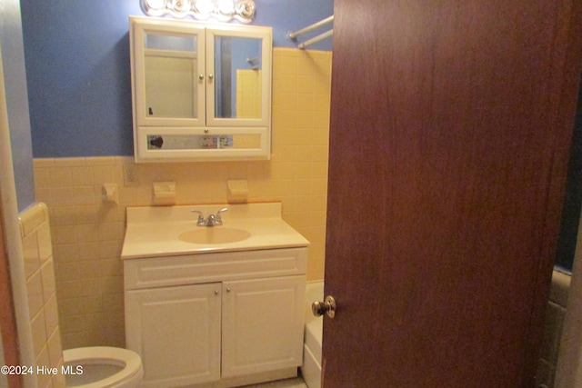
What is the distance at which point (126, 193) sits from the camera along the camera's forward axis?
2.19 metres

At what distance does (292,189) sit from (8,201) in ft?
6.25

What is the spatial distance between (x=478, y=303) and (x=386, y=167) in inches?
12.9

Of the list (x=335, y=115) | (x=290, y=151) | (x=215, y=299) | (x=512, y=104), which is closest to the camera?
(x=512, y=104)

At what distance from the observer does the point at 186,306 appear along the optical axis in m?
1.93

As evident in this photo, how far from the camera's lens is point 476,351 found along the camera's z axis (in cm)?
63

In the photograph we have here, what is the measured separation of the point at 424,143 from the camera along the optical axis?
730 millimetres

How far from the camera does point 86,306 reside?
2195 millimetres

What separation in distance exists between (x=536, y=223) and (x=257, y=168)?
196 cm

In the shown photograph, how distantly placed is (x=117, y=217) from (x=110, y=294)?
0.44 m

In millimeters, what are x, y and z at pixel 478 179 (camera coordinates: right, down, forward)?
(292, -23, 619)

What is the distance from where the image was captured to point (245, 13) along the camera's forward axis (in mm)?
2195

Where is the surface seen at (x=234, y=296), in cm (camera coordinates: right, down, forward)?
(-28, 51, 199)

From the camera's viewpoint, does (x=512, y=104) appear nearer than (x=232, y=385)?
Yes

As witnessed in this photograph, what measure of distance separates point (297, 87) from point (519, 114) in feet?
6.38

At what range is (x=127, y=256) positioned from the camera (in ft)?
5.90

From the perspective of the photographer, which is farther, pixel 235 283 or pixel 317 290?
pixel 317 290

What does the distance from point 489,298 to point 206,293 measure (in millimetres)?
1556

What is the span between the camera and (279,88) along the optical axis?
92.9 inches

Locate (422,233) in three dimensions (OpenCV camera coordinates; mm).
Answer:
(246, 75, 746)

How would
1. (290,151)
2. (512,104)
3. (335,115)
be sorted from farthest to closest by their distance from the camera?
(290,151) > (335,115) > (512,104)

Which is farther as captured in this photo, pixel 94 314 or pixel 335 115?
pixel 94 314

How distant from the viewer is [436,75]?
0.69 metres
